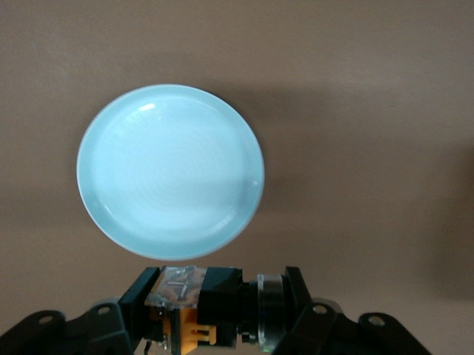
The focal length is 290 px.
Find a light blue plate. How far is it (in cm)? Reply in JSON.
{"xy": [170, 160], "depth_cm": 29.9}
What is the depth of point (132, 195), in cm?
30.2
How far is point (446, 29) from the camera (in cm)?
31.3
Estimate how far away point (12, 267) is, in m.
0.311
